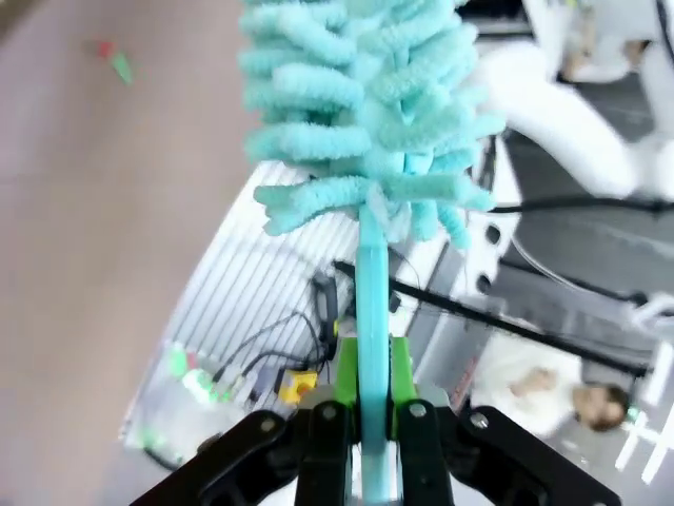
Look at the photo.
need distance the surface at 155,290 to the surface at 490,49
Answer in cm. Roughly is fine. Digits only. 64
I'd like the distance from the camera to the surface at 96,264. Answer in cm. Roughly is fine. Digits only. 40
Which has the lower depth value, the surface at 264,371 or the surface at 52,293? surface at 52,293
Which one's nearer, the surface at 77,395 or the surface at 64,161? surface at 64,161
